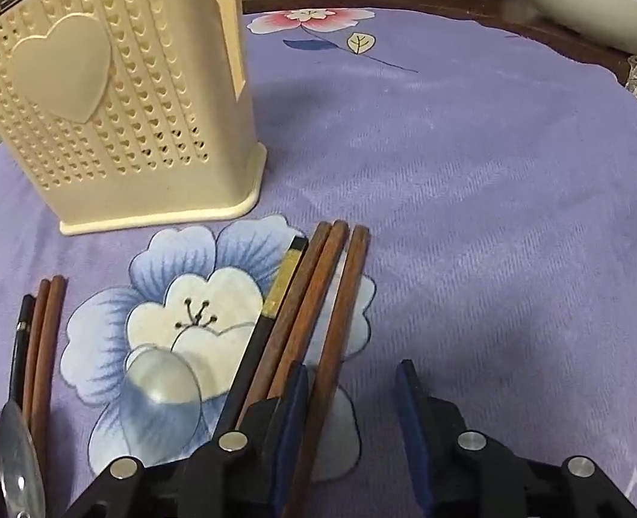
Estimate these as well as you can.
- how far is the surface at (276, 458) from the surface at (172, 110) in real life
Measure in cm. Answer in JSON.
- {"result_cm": 13.0}
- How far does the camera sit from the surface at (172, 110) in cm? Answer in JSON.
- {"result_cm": 13.3}
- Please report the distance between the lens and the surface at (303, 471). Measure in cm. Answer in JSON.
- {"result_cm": 10.6}
